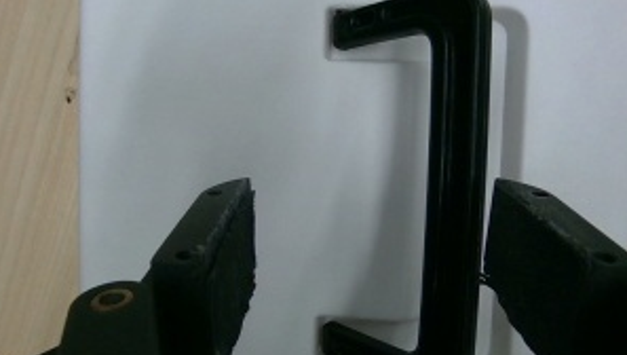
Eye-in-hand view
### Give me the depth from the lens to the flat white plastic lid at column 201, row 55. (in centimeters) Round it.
14

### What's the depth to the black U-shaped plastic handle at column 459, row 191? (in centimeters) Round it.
11

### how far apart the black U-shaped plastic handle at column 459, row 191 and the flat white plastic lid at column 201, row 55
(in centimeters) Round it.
9

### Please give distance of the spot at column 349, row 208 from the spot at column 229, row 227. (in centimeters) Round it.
6

